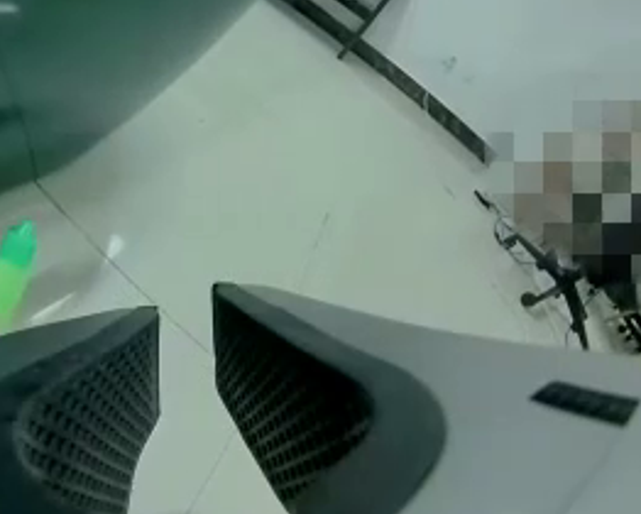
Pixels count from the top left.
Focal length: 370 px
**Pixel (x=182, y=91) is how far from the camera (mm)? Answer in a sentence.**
Pixel (x=182, y=91) is at a depth of 830 millimeters.

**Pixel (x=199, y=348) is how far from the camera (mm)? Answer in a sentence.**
Pixel (x=199, y=348) is at a depth of 548 millimeters.

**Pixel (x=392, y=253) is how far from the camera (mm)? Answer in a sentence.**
Pixel (x=392, y=253) is at a depth of 1096 millimeters.

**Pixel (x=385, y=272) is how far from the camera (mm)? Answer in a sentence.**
Pixel (x=385, y=272) is at a depth of 1012 millimeters.

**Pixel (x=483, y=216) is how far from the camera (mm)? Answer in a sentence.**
Pixel (x=483, y=216) is at a depth of 1900 millimeters.

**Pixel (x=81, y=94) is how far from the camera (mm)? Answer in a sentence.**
Pixel (x=81, y=94) is at a depth of 313 millimeters.

